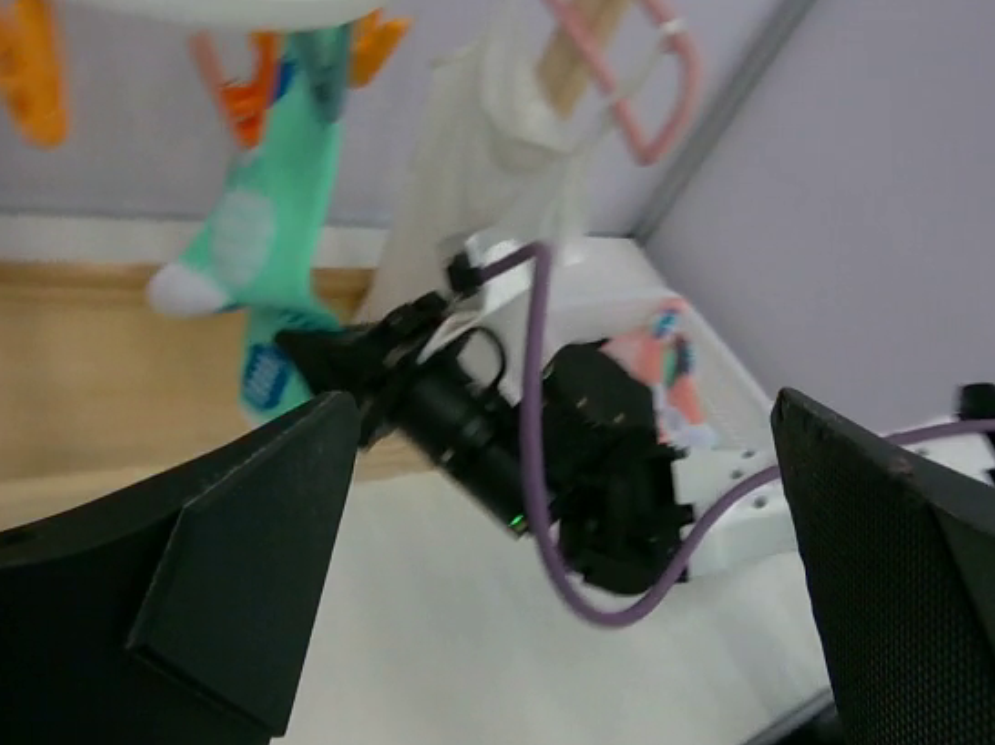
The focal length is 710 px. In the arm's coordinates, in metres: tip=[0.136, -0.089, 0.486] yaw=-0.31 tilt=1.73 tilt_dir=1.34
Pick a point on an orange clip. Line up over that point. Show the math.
Orange clip: at (374, 39)
Spot straight below the gripper: below the picture
Gap right in the picture ~ -0.082 m
Gap up in the picture ~ 0.282 m
Picture right, in the arm's axes = (cos(yaw), sin(yaw)) = (cos(-0.31), sin(-0.31)) = (0.952, -0.305)
Picture up, in the arm's axes = (-sin(yaw), cos(yaw)) = (0.305, 0.952)
Move = gap right * picture right + gap up * picture up = -0.082 * (0.952, -0.305) + 0.282 * (0.305, 0.952) = (0.008, 0.293) m
Goal = tip + move = (0.136, -0.089) + (0.008, 0.293) = (0.144, 0.204) m
Distance to move = sqrt(0.008**2 + 0.293**2) = 0.293 m
Lined up already (within 0.02 m)? 0.293 >= 0.02, so no
